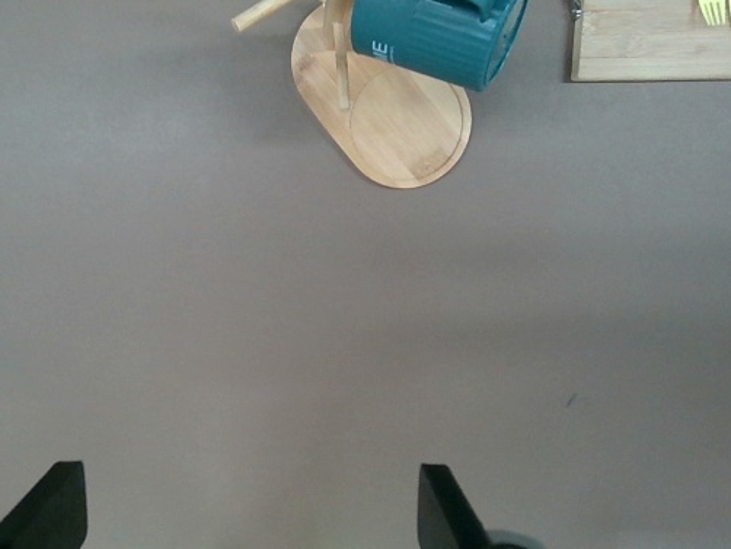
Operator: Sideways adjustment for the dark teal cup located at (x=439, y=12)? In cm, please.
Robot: 10.4 right
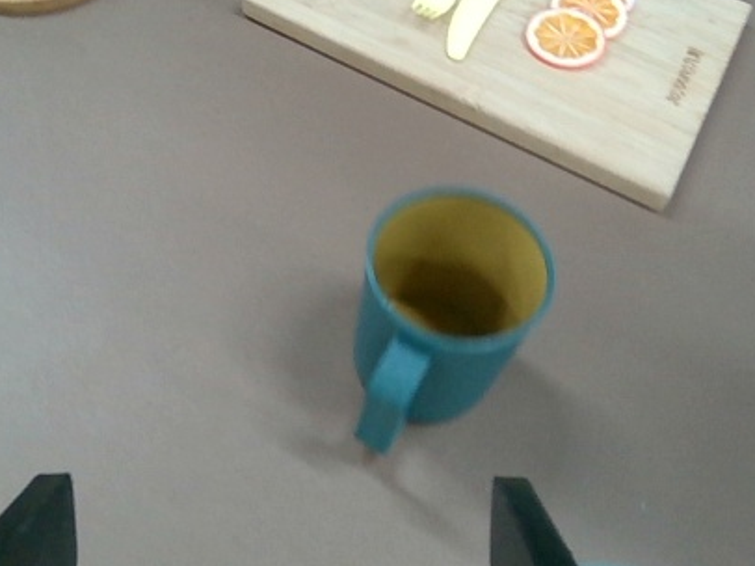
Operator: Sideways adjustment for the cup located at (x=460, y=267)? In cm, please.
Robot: 7.9 right
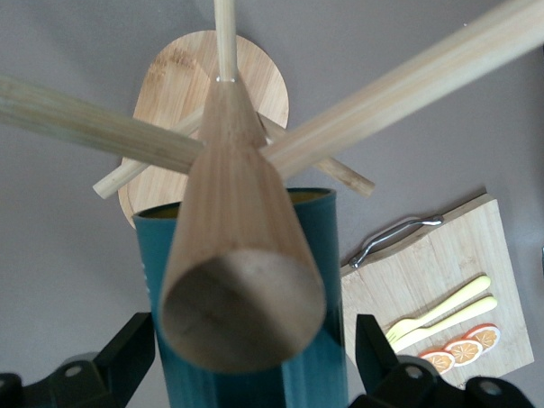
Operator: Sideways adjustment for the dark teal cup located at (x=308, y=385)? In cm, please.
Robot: 2.0 right
